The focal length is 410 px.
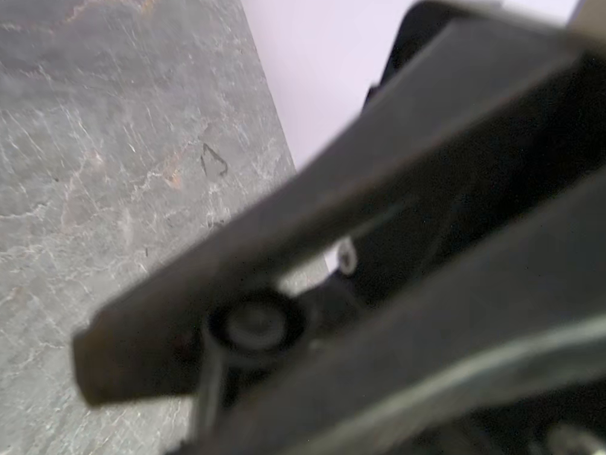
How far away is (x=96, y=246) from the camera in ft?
0.751

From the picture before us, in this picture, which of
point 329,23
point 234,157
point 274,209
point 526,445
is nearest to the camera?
point 274,209

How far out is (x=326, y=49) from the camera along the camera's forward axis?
622mm

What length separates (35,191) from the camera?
20.0cm

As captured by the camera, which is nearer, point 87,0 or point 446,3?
point 446,3

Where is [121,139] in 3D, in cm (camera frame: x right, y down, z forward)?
(-13.1, -6.0, 27.6)

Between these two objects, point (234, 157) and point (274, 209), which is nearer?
point (274, 209)

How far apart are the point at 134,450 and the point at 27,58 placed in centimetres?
22.7

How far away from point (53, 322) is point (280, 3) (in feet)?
1.880

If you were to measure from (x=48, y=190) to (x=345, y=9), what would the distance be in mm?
526

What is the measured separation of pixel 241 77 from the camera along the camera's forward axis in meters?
0.515

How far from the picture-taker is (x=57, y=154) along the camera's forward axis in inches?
8.64

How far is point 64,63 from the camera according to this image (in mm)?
243

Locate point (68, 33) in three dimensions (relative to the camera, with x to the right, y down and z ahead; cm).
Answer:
(-15.9, -12.4, 25.3)

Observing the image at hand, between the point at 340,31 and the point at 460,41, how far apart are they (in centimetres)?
59.2

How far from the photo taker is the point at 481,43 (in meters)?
0.074

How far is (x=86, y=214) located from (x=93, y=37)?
13.4 cm

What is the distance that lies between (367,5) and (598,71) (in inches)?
23.86

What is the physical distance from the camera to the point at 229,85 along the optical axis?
1.557ft

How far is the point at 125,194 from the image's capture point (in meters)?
0.265

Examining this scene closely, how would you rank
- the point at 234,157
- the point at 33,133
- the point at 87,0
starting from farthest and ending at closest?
the point at 234,157 → the point at 87,0 → the point at 33,133

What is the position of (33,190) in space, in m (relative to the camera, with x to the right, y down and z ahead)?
(-0.147, -0.019, 0.198)

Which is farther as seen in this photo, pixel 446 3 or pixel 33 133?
pixel 33 133
